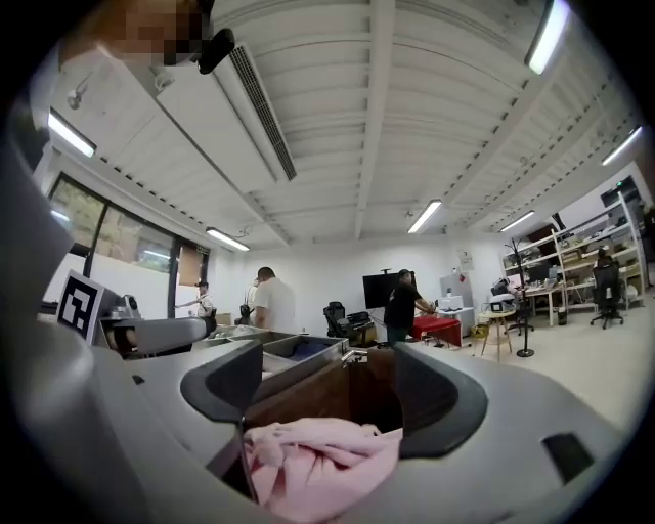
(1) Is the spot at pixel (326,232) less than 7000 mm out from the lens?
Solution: yes
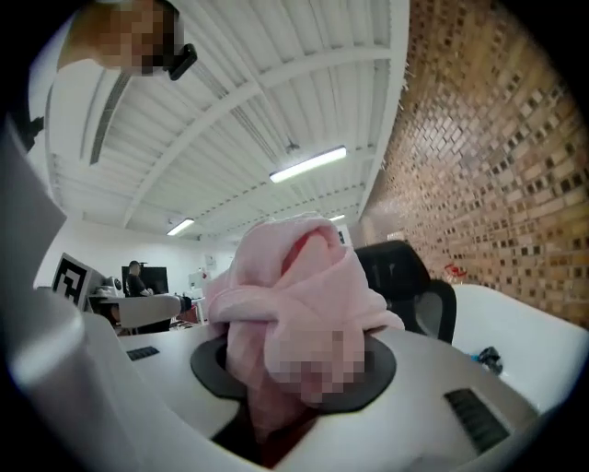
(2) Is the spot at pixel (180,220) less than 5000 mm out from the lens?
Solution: yes
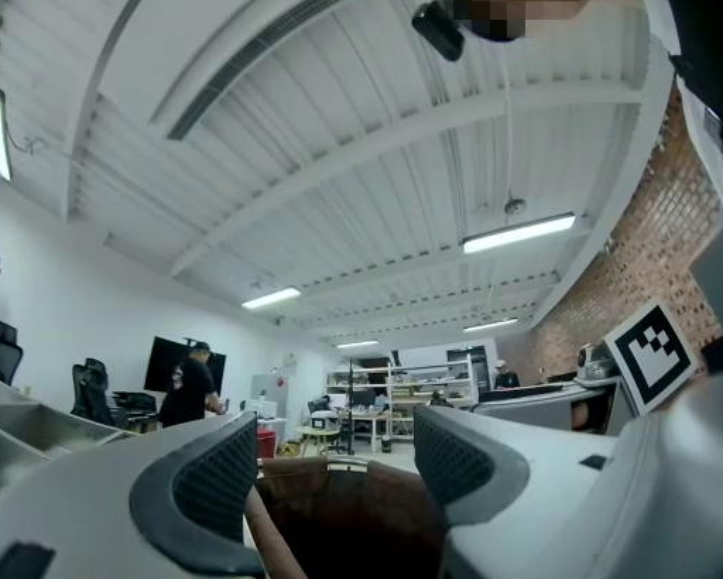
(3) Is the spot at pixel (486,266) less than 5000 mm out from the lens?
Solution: yes
